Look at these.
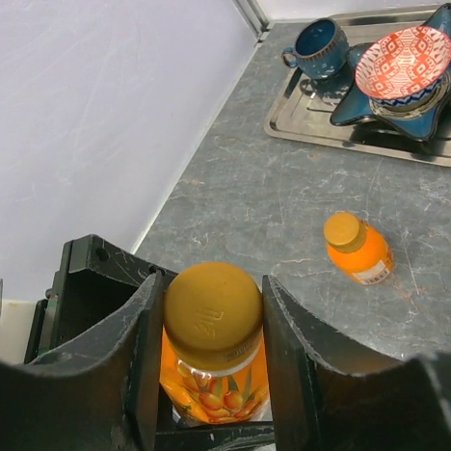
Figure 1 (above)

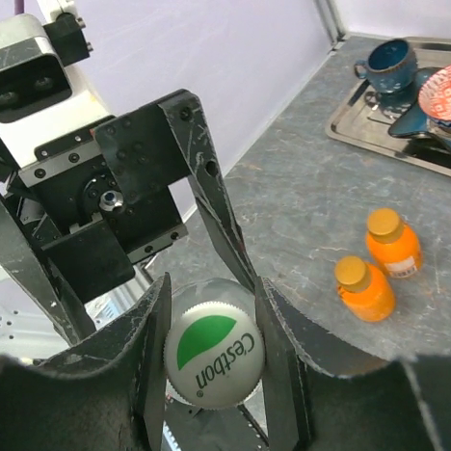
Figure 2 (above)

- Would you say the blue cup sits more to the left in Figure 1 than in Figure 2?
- yes
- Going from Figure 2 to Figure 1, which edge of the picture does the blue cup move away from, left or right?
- right
